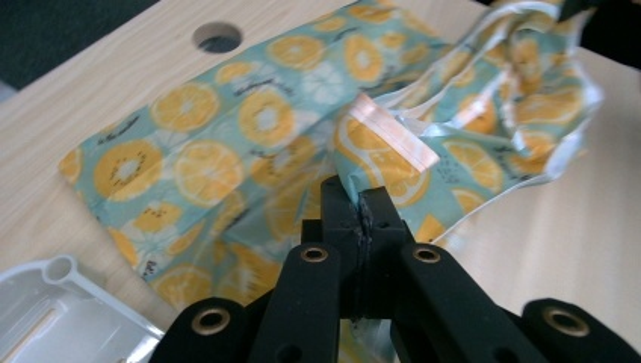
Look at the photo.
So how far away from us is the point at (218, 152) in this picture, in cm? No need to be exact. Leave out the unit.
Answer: 25
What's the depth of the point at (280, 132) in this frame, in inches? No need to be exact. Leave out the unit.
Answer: 10
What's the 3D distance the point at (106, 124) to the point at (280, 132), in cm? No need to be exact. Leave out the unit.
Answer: 14
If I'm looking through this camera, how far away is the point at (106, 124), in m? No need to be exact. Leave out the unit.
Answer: 0.27
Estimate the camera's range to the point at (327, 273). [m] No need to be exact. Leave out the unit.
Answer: 0.07
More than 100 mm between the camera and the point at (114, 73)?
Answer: Yep
